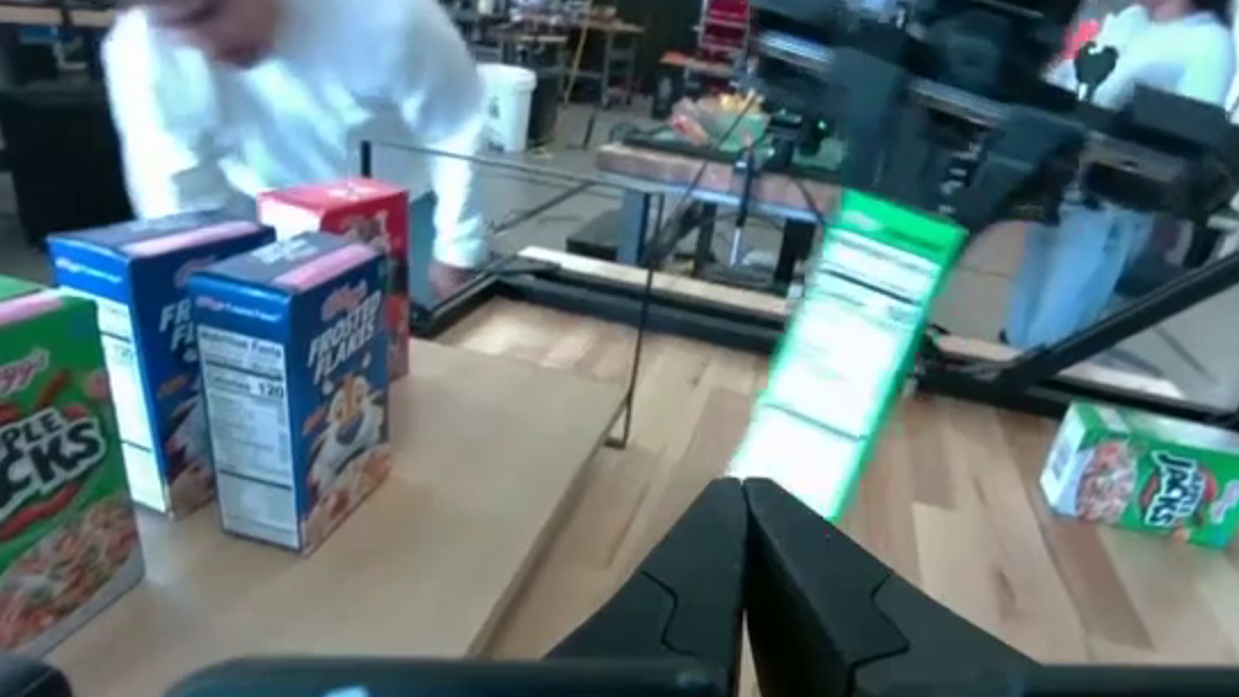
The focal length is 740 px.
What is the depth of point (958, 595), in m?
0.437
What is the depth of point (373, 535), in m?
0.343
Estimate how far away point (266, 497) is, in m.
0.313
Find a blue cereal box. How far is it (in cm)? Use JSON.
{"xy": [124, 263], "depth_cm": 28.3}
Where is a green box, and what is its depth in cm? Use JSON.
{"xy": [1146, 471], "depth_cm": 50.9}
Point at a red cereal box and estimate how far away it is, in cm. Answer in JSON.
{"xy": [353, 209], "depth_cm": 39.7}
